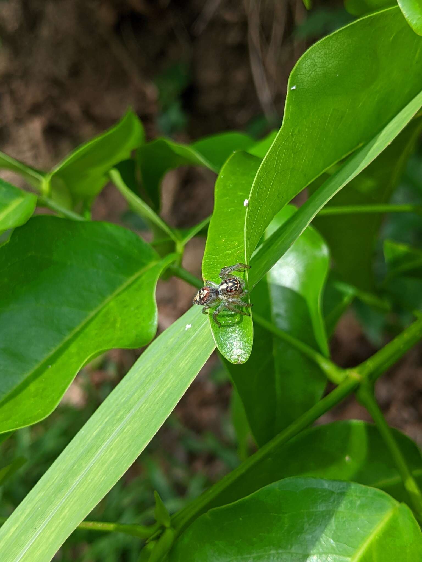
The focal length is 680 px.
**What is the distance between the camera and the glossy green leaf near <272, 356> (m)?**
About 0.139 metres from the camera.

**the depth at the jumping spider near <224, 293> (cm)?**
I'd say 13.0 centimetres.

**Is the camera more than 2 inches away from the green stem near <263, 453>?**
yes

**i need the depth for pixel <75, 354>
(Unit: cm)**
Close to 12.5 centimetres.

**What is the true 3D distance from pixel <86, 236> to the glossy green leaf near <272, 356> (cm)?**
The distance is about 4.5 centimetres.

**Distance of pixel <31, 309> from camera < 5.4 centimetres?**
no

